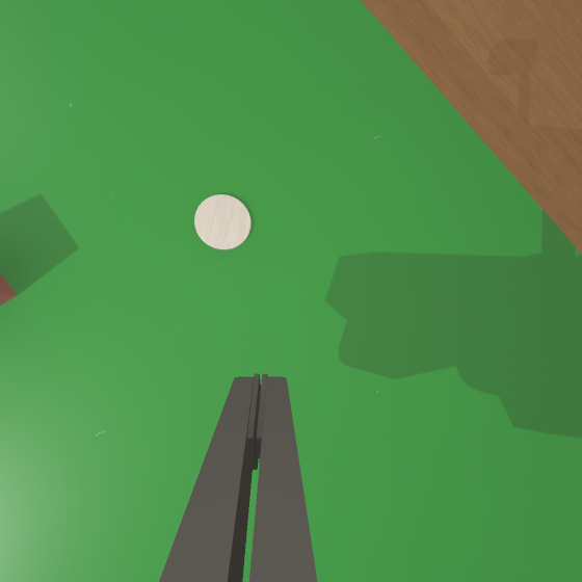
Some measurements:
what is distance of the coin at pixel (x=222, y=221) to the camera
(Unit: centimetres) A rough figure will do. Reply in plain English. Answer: 16 cm, roughly.
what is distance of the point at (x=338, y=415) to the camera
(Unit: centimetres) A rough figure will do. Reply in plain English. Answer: 17 cm, roughly.
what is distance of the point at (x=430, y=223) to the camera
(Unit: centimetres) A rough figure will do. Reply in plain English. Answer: 19 cm, roughly.
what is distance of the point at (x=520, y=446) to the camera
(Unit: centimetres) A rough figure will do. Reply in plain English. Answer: 19 cm, roughly.
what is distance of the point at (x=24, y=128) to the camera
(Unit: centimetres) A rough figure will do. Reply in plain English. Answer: 14 cm, roughly.
